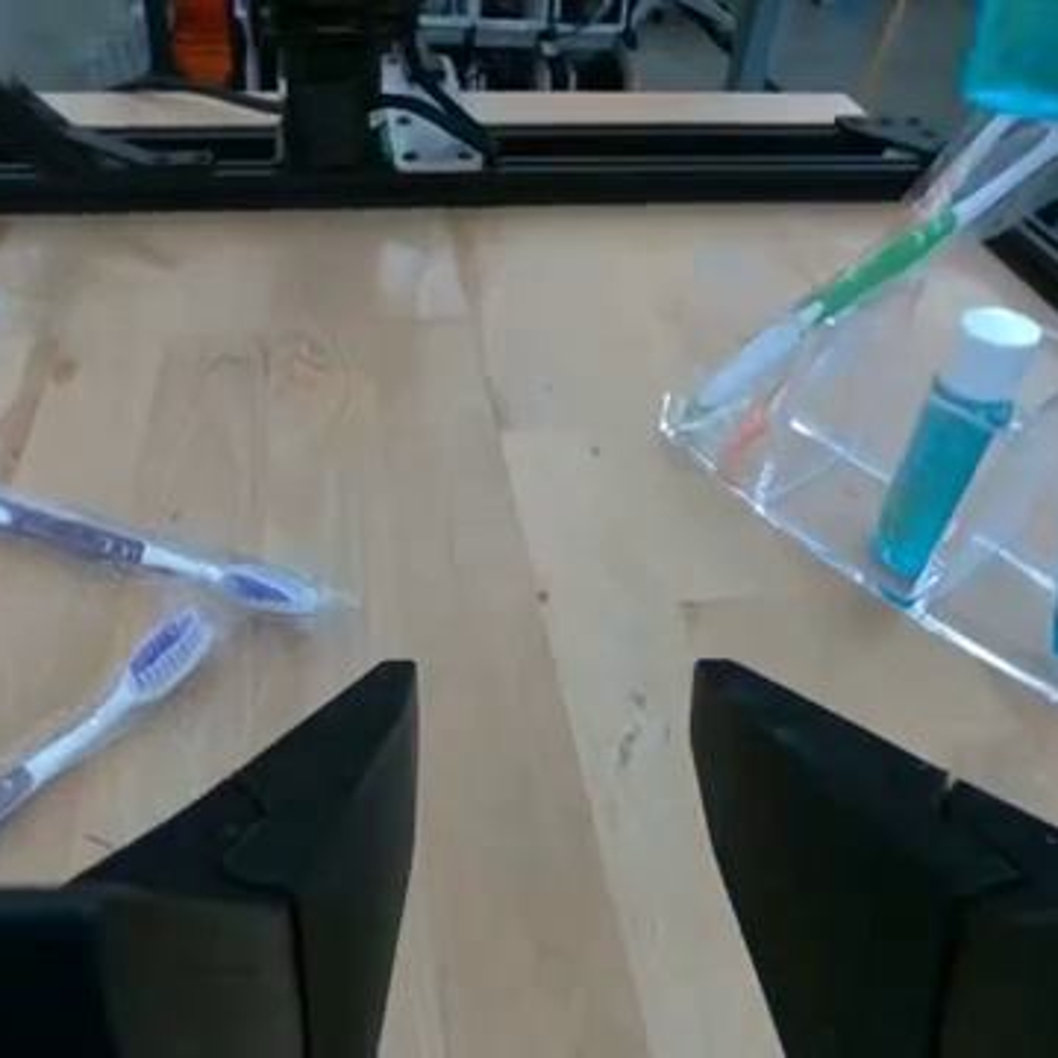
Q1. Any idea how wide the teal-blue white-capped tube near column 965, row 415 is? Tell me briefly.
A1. Somewhere near 0.8 inches.

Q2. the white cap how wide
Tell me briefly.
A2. Approximately 0.8 inches.

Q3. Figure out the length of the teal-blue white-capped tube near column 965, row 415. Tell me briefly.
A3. Around 3.6 inches long.

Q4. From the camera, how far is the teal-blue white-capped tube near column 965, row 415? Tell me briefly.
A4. Estimated at 11.2 inches.

